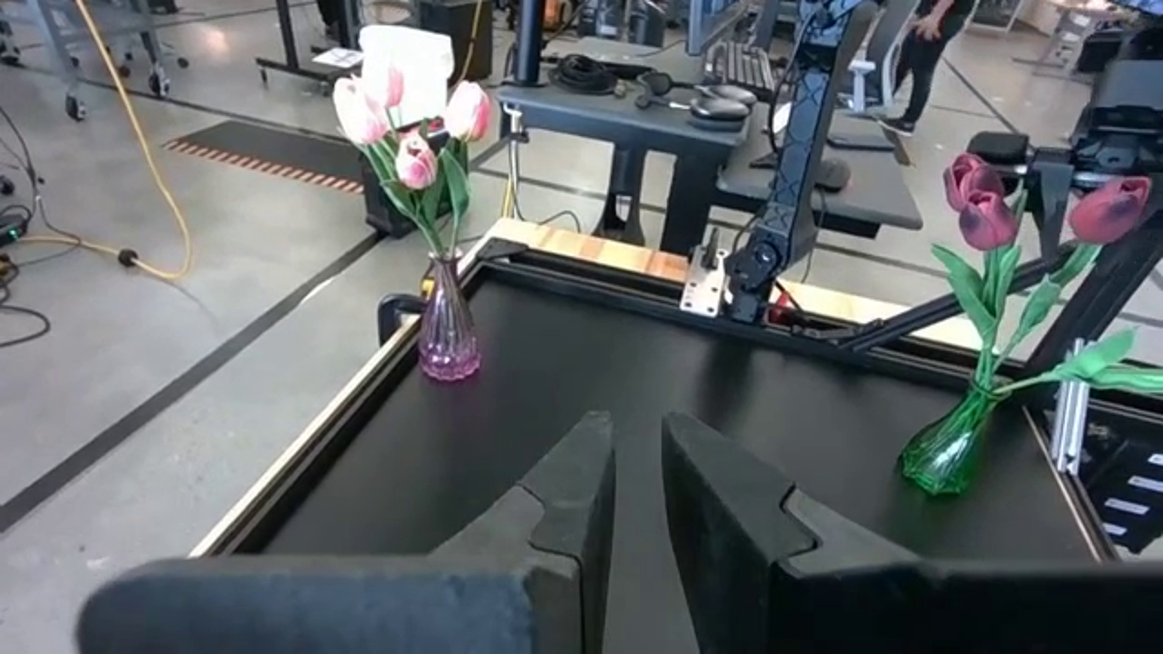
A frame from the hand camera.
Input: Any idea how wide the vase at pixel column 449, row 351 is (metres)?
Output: 0.052 m.
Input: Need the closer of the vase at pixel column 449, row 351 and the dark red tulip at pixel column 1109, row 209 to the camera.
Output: The dark red tulip.
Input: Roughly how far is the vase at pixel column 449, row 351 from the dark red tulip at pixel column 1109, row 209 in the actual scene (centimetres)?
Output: 57.4 cm.
